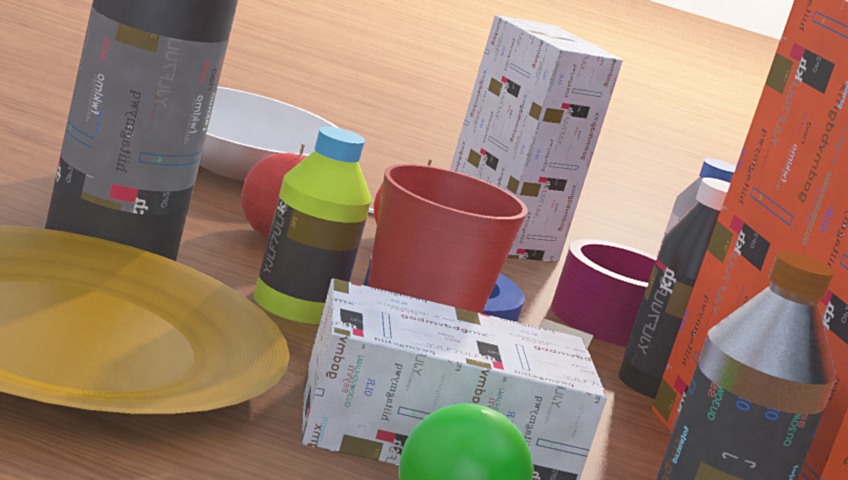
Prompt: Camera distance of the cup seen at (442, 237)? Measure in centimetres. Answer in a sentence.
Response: From the look of it, the cup seen at (442, 237) is 91.8 cm from the camera.

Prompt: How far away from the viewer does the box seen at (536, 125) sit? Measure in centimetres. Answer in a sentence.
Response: The camera sees the box seen at (536, 125) at a depth of 120.8 cm.

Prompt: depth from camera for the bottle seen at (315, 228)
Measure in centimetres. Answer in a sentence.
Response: The bottle seen at (315, 228) lies at roughly 97.4 cm from the camera.

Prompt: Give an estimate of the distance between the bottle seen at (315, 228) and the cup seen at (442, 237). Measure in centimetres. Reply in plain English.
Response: Straight-line distance, the bottle seen at (315, 228) to the cup seen at (442, 237): 9.7 cm.

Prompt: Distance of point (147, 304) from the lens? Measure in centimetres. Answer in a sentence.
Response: The estimated depth of point (147, 304) from the camera is 93.8 cm.

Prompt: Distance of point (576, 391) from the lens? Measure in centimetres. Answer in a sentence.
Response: Point (576, 391) appears at a camera distance of 82.7 cm.

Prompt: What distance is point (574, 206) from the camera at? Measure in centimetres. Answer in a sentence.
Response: Measured from the camera, point (574, 206) is 125.9 cm away.

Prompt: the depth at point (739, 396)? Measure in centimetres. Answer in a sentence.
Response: In this image, the depth of point (739, 396) is roughly 78.1 cm.

